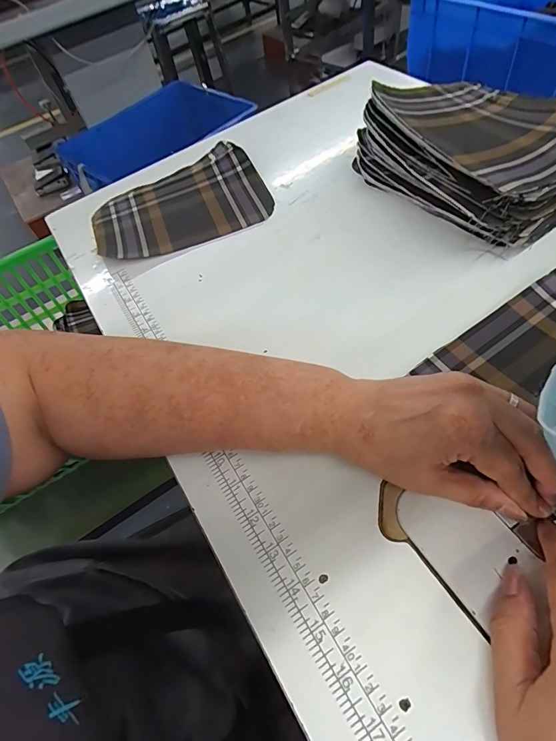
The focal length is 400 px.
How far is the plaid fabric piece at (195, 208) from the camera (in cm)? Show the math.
Opposite edges: (100, 256), (258, 173)
Physical size ≈ 20.9 cm
Size in pixels = √((258 - 100)² + (256 - 173)²) = 178 px
Distance from the camera = focal length × physical size / size in pixels = 400 × 20.9 / 178 = 47.0 cm
